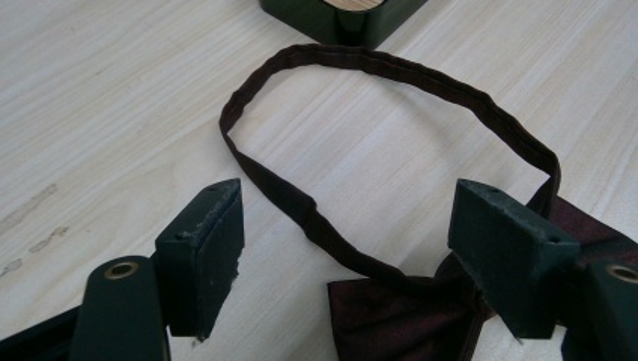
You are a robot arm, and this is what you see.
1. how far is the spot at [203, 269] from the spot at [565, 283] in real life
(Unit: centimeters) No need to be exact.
Somewhere around 7 cm.
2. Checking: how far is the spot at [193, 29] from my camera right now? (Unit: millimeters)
Somewhere near 217 mm.
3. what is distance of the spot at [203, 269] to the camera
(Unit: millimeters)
Depth: 70 mm.
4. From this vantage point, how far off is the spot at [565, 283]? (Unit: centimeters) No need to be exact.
7 cm.
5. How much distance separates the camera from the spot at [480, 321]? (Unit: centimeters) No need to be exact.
I'd say 12 cm.
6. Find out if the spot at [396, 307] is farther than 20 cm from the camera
no
